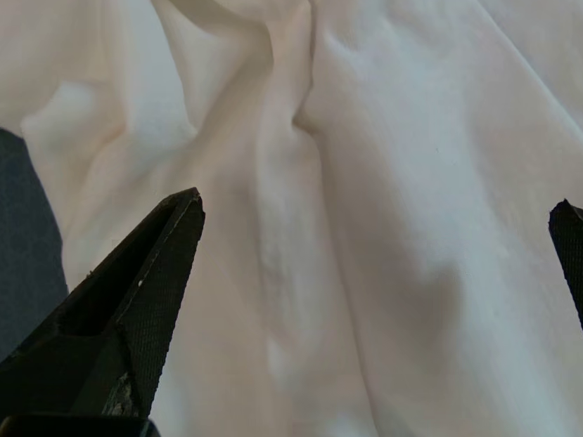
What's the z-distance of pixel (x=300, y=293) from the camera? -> 14.1 cm
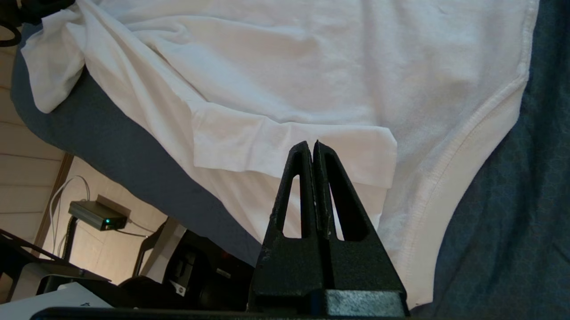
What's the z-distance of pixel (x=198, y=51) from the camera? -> 33.6 cm
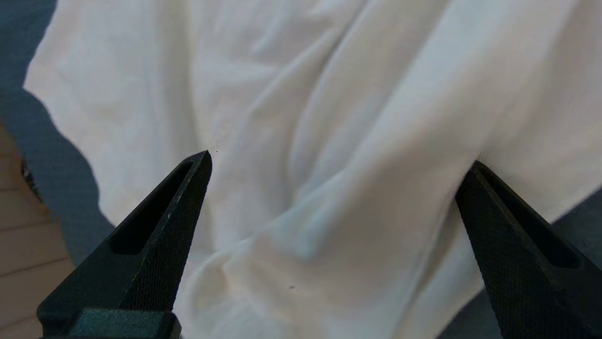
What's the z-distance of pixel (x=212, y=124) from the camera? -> 16.1 cm
